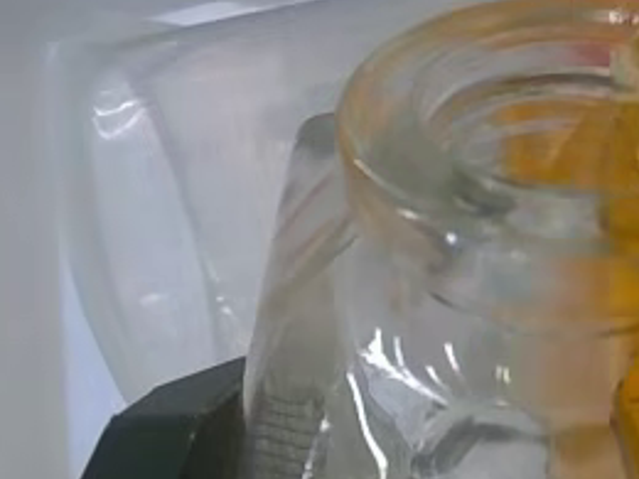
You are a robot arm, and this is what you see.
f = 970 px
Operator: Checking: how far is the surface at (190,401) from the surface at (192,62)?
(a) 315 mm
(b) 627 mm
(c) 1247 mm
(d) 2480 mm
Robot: (a)
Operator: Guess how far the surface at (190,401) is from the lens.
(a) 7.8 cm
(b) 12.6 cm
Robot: (a)
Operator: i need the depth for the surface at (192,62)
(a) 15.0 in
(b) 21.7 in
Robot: (a)
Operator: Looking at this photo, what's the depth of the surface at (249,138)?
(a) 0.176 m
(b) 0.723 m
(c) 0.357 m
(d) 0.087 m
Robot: (c)
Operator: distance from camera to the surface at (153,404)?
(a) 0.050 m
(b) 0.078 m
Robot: (b)
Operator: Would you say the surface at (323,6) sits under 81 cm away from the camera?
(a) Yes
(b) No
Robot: (a)
